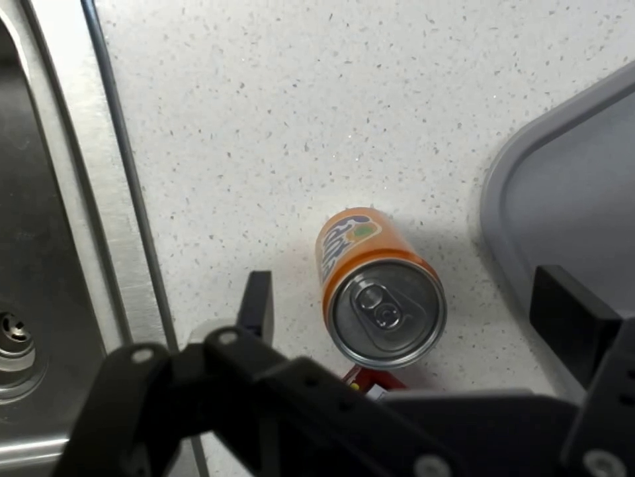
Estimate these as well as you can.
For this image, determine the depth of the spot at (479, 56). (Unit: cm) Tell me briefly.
The depth at the spot at (479, 56) is 29.2 centimeters.
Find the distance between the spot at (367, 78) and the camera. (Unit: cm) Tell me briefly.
The depth of the spot at (367, 78) is 29.2 centimeters.
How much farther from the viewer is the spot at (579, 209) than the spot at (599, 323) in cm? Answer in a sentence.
Along the optical axis, the spot at (579, 209) is offset behind the spot at (599, 323) by 19.2 centimeters.
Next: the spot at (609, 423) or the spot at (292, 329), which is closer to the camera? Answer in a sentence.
Depth-wise, of the spot at (609, 423) and the spot at (292, 329), the nearer is the spot at (609, 423).
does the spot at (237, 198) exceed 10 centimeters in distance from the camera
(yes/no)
Yes.
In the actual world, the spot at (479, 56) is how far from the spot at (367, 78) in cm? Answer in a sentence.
The spot at (367, 78) lies at a distance from the spot at (479, 56) of about 6.8 centimeters.
